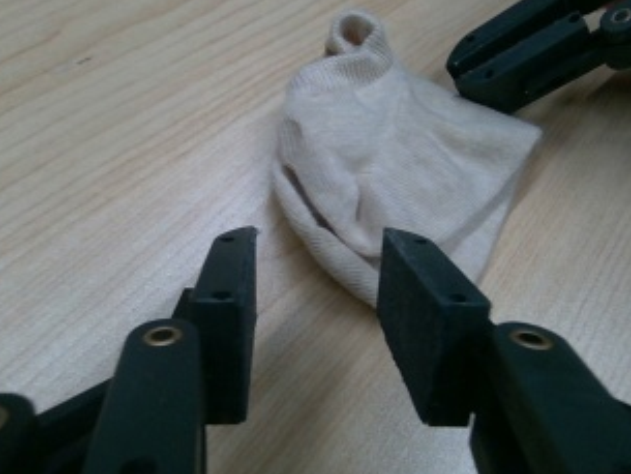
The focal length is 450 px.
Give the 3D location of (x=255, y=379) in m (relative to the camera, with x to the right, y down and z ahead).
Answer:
(-0.016, 0.037, 0.116)

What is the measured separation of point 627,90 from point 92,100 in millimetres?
219

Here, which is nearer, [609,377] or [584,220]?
[609,377]

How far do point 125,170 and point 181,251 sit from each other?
3.6cm

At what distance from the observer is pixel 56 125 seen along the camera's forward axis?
0.15 m

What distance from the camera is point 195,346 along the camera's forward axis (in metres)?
0.07

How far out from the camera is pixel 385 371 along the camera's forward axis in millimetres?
123

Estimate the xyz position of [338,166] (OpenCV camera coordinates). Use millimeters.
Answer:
(6, -18, 117)

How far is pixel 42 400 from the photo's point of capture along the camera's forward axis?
0.343 feet

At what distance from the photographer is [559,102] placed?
0.19 meters

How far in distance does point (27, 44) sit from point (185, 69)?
2.45 inches

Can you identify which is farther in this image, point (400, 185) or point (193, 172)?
point (193, 172)

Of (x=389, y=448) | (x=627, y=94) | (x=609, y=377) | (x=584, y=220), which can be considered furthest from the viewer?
(x=627, y=94)

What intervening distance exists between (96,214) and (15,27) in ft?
0.33

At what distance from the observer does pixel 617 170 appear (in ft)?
0.58

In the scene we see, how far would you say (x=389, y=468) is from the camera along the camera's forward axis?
111 mm

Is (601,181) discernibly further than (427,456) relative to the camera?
Yes

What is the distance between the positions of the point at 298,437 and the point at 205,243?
6.1 cm

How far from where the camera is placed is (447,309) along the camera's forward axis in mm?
71

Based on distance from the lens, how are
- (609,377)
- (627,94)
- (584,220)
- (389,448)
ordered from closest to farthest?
(389,448) → (609,377) → (584,220) → (627,94)

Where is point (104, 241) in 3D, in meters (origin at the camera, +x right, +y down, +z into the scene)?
(-0.063, 0.001, 0.128)

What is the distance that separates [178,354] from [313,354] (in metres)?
0.06

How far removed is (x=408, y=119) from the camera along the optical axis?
15.0 centimetres
